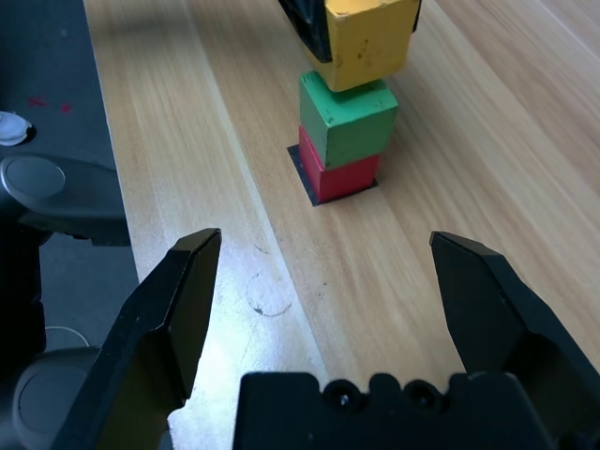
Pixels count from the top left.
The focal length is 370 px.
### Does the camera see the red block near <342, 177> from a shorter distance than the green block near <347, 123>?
no

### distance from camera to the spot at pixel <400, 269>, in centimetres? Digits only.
23.1

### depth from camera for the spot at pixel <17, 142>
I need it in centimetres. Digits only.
117.8

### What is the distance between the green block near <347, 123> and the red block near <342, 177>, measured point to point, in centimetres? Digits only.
5.0

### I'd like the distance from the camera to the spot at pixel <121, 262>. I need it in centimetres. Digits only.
103.4

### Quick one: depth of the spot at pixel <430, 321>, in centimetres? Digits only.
21.6

